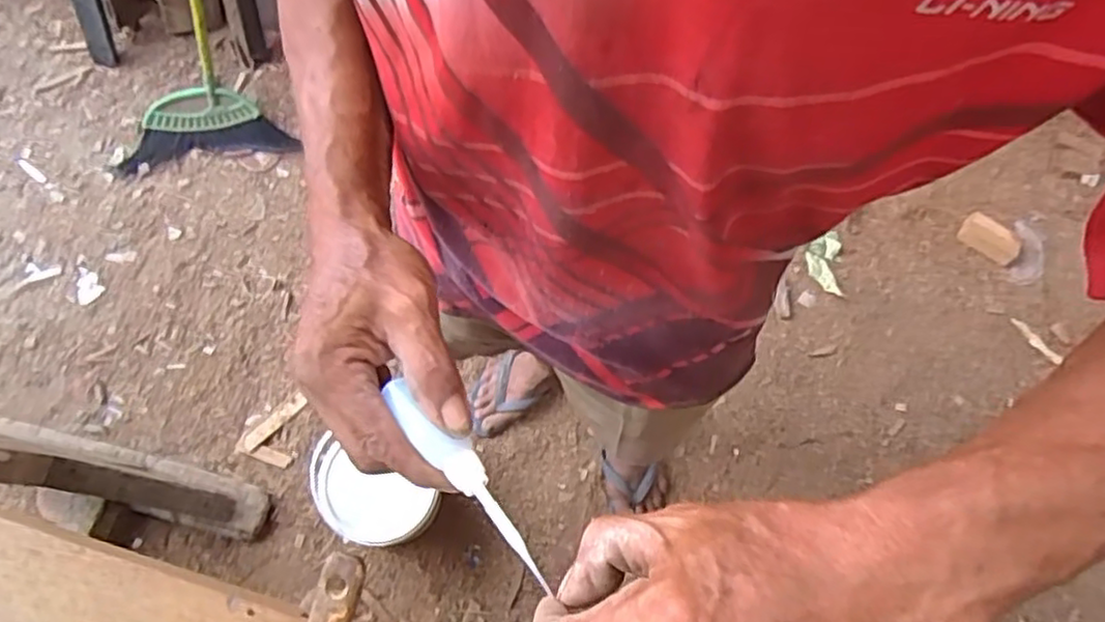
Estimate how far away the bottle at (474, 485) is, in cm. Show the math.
Edges: (383, 398), (546, 581)
Real size ≈ 11.4 cm
Size in pixels = √((546 - 383)² + (581 - 398)²) = 245 px
Focal length ≈ 700 px
Distance from the camera = focal length · real size / size in pixels = 700 · 11.4 / 245 = 32.6 cm
